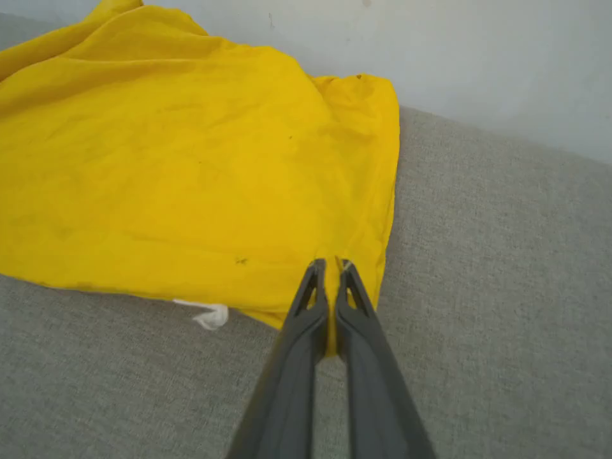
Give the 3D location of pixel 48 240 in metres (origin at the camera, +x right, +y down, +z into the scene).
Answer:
(-0.152, 0.007, 0.194)

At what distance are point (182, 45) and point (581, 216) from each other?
380 mm

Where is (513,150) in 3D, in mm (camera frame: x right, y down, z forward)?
(192, -73, 274)

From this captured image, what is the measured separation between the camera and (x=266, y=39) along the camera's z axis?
1.416ft

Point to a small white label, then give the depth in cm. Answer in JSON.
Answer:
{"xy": [206, 314], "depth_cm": 17.7}

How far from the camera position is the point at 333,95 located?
29.0cm

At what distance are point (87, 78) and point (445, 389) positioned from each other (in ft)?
1.127

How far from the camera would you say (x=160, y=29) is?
0.987ft

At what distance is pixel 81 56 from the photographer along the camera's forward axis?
28.0 cm

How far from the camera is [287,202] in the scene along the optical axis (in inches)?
7.85

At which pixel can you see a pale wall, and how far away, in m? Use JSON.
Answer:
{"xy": [531, 71], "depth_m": 0.328}

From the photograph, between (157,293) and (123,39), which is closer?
(157,293)

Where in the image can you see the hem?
[334,299]

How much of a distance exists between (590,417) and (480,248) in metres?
0.110

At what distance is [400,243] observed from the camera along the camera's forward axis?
0.206 metres

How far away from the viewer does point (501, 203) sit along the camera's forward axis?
23.1 cm

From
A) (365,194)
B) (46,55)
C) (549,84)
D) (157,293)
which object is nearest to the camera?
(157,293)

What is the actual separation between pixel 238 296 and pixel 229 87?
190 millimetres

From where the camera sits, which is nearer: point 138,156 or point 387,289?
point 387,289

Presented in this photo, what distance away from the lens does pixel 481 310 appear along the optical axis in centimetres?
18.2
